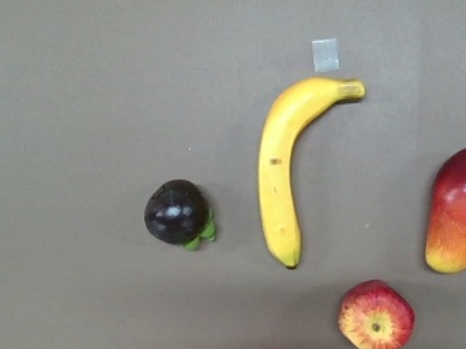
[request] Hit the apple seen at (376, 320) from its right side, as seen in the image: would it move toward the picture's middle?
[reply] Yes.
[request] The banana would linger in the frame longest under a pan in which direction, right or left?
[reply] Right.
